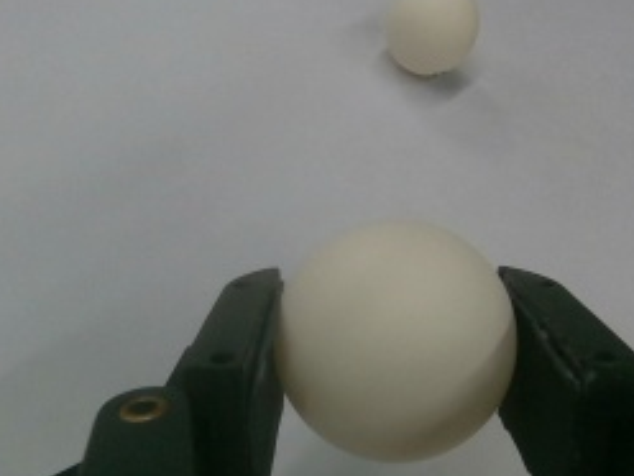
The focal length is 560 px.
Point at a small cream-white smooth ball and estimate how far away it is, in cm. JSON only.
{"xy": [435, 6], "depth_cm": 22.0}
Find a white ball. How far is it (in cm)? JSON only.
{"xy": [397, 321], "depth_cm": 7.1}
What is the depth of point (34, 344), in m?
0.157
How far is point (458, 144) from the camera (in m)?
0.232
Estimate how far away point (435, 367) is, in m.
0.070
